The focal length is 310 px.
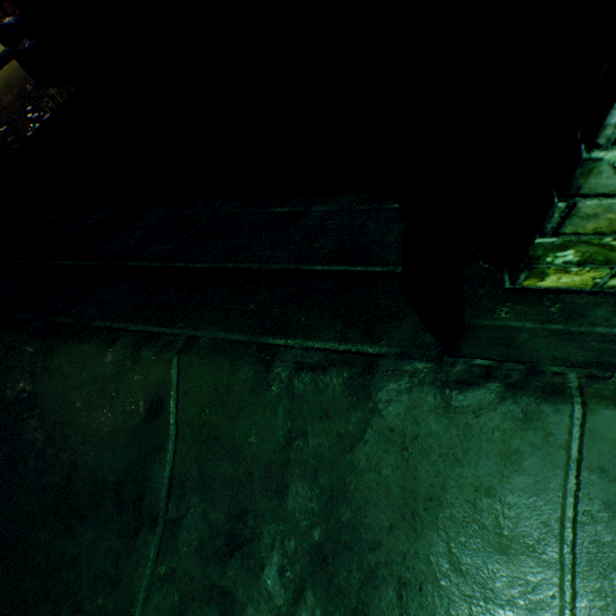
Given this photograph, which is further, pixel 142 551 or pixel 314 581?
pixel 142 551

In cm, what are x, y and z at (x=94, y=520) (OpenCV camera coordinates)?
(-84, 84, 121)

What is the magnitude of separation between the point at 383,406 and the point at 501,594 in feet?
1.86

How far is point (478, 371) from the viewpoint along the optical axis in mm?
892

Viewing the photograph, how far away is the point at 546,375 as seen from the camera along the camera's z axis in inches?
33.3

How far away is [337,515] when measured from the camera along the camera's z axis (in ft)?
3.20

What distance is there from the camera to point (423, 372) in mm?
925

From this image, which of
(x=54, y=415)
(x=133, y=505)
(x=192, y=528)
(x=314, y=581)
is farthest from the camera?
(x=54, y=415)

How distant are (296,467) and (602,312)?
928mm

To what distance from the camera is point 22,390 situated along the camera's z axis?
1410mm

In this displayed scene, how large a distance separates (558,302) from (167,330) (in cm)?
125

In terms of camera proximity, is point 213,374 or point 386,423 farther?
point 213,374

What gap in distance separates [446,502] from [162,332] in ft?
3.73

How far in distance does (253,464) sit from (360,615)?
1.73 feet

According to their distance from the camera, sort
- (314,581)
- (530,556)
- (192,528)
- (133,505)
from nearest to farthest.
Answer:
(530,556), (314,581), (192,528), (133,505)

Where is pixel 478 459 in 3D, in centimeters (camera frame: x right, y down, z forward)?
(48, 43, 87)

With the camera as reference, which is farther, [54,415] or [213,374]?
[54,415]

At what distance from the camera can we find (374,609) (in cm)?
90

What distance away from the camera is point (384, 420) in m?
0.94

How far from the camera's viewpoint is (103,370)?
1.26 meters

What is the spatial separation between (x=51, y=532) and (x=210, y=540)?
0.71 m

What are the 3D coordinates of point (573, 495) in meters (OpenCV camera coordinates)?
(0.69, 0.49, 0.81)

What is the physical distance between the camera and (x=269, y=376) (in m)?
1.05
